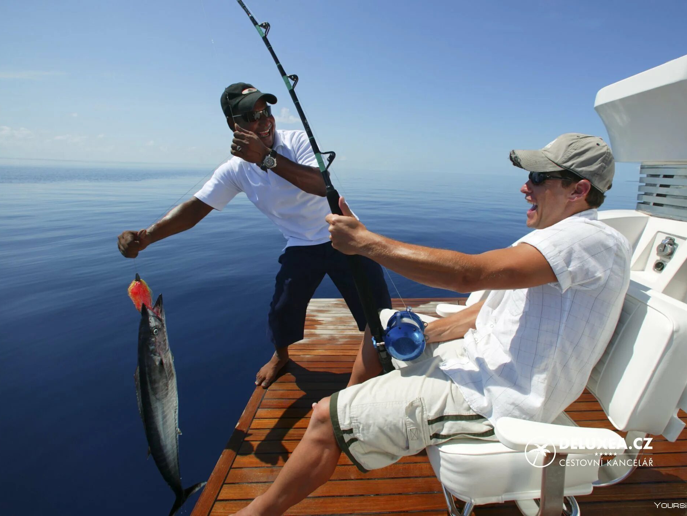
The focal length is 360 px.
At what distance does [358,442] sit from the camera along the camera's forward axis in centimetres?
138

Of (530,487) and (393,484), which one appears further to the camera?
(393,484)

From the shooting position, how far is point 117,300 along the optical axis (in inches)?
193

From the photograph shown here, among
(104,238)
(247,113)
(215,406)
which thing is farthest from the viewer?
(104,238)

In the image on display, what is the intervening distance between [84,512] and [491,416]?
2384 millimetres

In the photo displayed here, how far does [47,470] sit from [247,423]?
1.34 metres

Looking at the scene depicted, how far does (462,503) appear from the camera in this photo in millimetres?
1828

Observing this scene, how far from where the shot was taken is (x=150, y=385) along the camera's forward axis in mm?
1882

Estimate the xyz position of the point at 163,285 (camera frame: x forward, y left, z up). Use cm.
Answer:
(538, 264, -40)

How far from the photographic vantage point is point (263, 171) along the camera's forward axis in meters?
2.55

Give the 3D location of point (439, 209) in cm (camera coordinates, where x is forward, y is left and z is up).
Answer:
(1312, -348, 175)

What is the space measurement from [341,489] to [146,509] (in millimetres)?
1219

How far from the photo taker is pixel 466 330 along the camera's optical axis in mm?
1962

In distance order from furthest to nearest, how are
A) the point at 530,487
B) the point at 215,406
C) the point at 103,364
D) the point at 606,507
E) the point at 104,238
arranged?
the point at 104,238 → the point at 103,364 → the point at 215,406 → the point at 606,507 → the point at 530,487

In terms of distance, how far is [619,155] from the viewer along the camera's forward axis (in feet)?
10.3

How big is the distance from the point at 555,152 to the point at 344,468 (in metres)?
1.88

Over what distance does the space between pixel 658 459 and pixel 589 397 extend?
0.62 metres

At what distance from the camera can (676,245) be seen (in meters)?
2.63

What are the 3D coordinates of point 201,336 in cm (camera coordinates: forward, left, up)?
(396, 154, -85)

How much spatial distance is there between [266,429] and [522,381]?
5.52ft

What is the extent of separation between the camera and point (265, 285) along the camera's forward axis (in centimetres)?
549

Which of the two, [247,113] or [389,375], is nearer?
[389,375]

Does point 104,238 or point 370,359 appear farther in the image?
point 104,238
